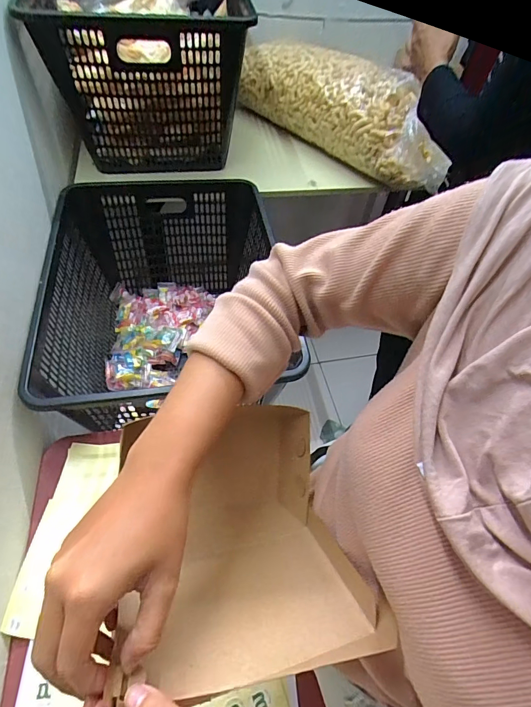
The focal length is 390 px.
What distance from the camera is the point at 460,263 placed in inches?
8.85

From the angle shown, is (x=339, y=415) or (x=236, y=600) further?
(x=339, y=415)

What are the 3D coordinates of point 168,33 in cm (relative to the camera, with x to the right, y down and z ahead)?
(-17.5, -57.8, 70.0)

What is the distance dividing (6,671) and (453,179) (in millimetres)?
1049

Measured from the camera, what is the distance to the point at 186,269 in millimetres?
1080

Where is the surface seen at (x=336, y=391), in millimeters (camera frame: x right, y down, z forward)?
(251, 135, 1375)

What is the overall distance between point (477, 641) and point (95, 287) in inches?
37.71

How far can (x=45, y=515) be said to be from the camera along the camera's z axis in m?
0.564

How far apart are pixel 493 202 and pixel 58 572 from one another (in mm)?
312

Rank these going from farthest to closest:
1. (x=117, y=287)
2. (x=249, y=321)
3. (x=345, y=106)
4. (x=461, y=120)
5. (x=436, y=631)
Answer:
(x=117, y=287) → (x=345, y=106) → (x=461, y=120) → (x=249, y=321) → (x=436, y=631)

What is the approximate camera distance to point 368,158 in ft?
3.056

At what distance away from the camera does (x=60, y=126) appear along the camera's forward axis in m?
0.829

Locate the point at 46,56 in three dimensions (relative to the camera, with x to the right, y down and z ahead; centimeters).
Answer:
(-40.9, -55.6, 72.6)

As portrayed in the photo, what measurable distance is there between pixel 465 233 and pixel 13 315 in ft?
1.945

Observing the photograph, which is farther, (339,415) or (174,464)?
(339,415)

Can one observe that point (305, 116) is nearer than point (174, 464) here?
No

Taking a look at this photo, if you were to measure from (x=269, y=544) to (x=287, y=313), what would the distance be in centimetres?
21.5

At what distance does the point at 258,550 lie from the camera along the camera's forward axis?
35.3 cm

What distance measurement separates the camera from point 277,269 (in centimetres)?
32.6

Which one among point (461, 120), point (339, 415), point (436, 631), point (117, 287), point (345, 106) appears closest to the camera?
point (436, 631)

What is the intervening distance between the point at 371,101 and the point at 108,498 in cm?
100.3

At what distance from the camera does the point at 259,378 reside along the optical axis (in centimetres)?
30.4

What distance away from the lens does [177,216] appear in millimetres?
955
